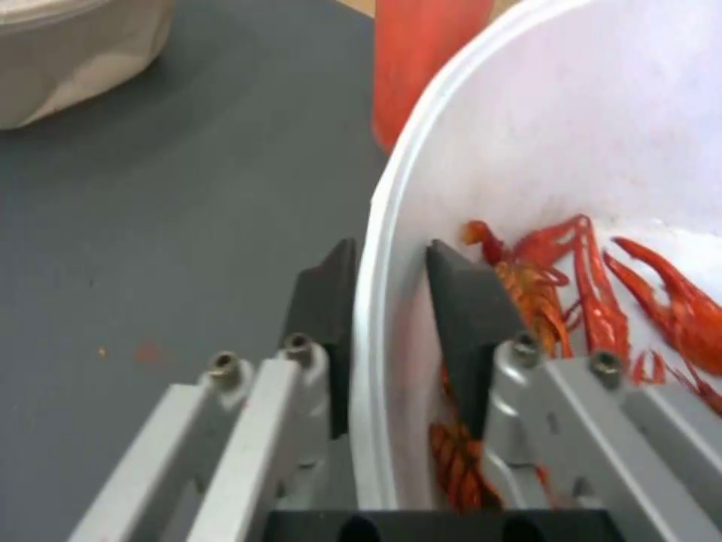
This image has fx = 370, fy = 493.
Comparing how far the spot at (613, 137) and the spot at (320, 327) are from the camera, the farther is the spot at (613, 137).
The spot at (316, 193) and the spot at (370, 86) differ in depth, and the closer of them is the spot at (316, 193).
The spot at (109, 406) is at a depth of 16.0 centimeters.
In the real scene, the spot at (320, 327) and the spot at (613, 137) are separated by 15.1 centimeters, point to point.
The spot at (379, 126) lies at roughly 24.8 centimeters from the camera.
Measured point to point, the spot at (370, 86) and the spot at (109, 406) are 22.9 centimeters apart.
